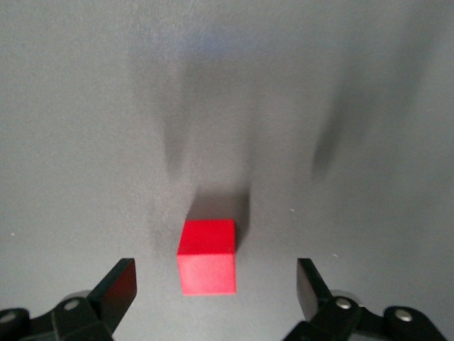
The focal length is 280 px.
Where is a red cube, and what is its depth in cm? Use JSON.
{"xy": [206, 255], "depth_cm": 16.3}
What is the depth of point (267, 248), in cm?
20.0
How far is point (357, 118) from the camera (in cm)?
15.7
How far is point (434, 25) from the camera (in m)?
0.14
